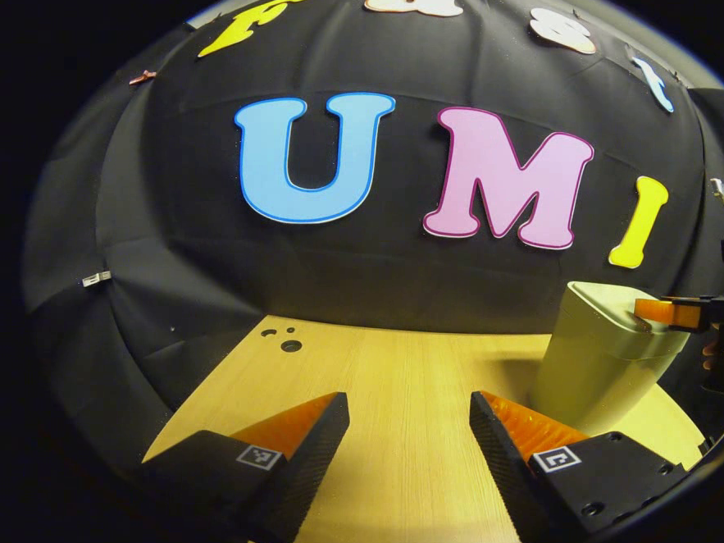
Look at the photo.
the wooden tabletop seen at (388, 405) vs the pale green bin seen at (594, 363) nearer camera = pale green bin
closer to camera (the surface at (553, 443) vs the surface at (329, 131)) = surface at (553, 443)
measured distance the wooden tabletop seen at (388, 405) to the surface at (475, 312) (inches) = 13.0
depth of the surface at (234, 221) (inches) = 21.2
Distance (the surface at (270, 121), the pale green bin seen at (594, 363)) (inches) = 28.3
d(the surface at (245, 141), the surface at (329, 131)) (inches) = 7.2
